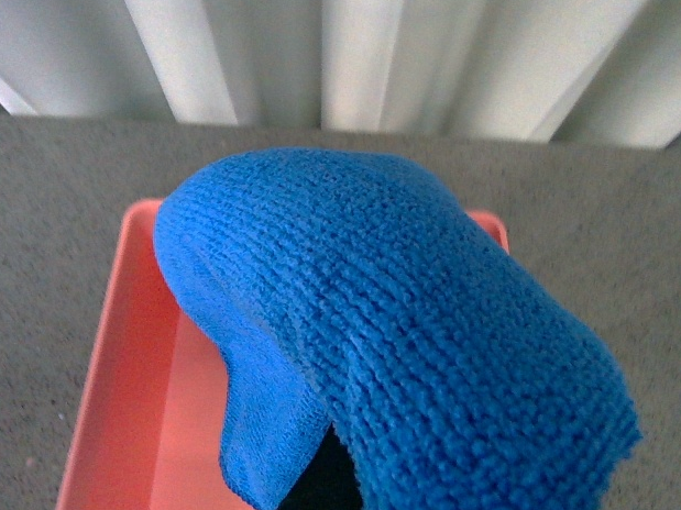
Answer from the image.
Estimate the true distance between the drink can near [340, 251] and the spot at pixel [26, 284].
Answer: I can't tell, because I don't see any drink can.
How far are the spot at pixel [385, 440] and the spot at pixel [572, 429] from each other?
Answer: roughly 27 mm
What's the distance from my viewpoint to the desktop near [607, 277]?
Answer: That's 402 mm.
Would the towel near [399, 321] be farther from the viewpoint than the spot at pixel [174, 400]? True or false?
Answer: False
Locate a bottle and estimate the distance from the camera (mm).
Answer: I can't answer that: there isn't a bottle in the photo.
How far into the scene is the spot at pixel [66, 241], counting from the camera?
Answer: Roughly 386 mm from the viewpoint.
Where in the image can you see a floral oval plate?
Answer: I don't see a floral oval plate.
